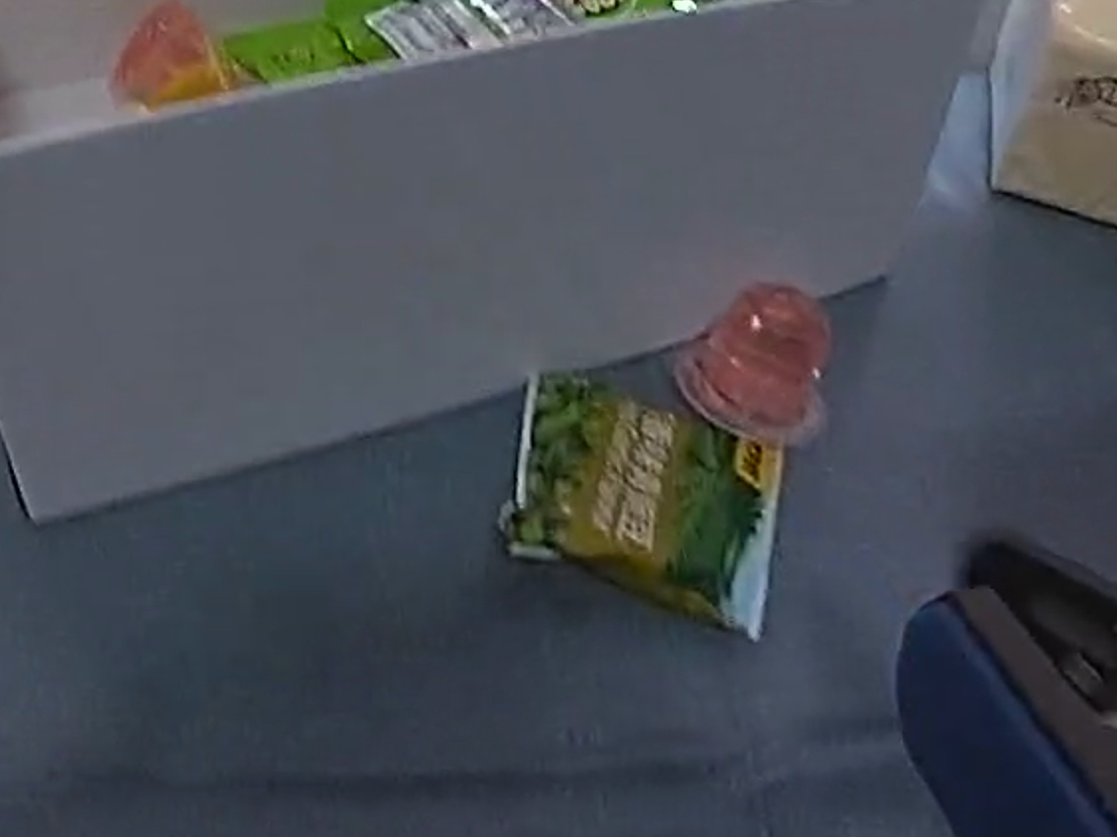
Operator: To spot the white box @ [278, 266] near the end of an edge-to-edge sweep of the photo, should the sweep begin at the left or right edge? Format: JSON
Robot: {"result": "right"}
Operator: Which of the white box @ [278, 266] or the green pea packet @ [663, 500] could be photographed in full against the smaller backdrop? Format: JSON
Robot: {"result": "the green pea packet"}
